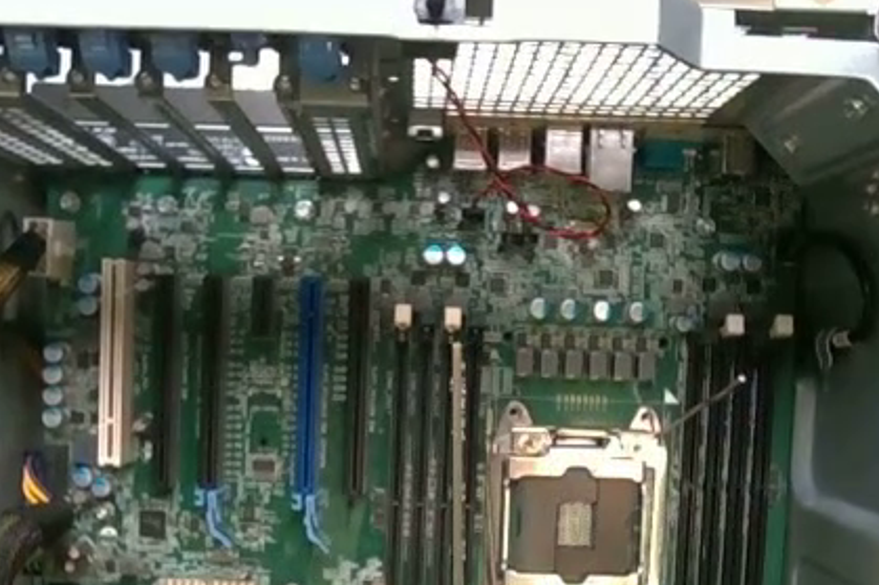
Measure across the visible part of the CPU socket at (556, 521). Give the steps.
True size ≈ 7.5 cm
Edge pixels: (488, 518), (662, 527)
Size in pixels = √((662 - 488)² + (527 - 518)²) = 174 px
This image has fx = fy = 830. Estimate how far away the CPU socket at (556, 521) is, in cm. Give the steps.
Distance = focal length × true size / size in pixels = 830 × 7.5 / 174 = 35.8 cm
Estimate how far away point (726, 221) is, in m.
0.351
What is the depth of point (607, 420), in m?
0.355
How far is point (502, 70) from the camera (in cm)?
24.4
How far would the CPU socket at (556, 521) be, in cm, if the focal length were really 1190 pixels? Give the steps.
Distance = focal length × true size / size in pixels = 1190 × 7.5 / 174 = 51.3 cm
